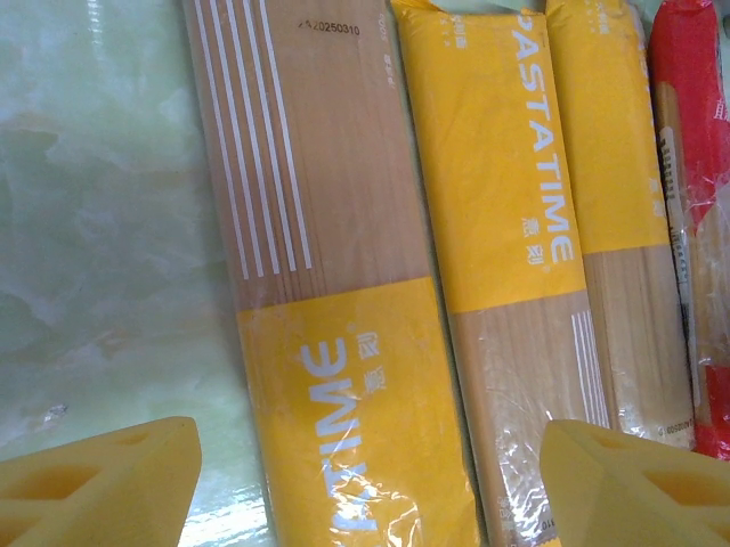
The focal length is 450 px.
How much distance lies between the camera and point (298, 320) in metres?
0.156

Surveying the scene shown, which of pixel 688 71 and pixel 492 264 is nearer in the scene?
pixel 492 264

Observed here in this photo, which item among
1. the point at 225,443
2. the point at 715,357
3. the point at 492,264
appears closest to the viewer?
the point at 225,443

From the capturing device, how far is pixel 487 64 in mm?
209

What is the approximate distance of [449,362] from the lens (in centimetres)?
20.5

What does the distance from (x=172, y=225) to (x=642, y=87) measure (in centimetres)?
26.4

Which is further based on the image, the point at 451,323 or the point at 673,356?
the point at 673,356

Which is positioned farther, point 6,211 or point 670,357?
point 670,357

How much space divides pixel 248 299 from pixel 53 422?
72 mm

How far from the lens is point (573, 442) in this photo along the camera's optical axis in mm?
77

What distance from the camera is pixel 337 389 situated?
0.157 metres

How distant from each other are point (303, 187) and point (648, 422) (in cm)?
21.9

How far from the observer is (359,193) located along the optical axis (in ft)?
0.564

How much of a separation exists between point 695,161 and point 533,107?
0.111 meters

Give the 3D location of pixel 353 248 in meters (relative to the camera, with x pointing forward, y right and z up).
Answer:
(0.167, -0.004, 0.009)

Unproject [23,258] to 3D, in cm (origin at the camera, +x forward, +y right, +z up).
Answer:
(14.3, -11.0, 0.5)

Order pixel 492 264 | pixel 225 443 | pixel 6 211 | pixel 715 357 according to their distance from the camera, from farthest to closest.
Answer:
pixel 715 357
pixel 492 264
pixel 225 443
pixel 6 211

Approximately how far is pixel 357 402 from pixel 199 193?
0.320 ft

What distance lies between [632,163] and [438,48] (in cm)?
12.8

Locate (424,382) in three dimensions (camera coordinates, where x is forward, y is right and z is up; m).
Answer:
(0.178, 0.024, -0.043)

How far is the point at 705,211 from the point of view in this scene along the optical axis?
24.6cm

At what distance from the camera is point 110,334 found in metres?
0.152

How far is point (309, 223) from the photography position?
0.527 feet
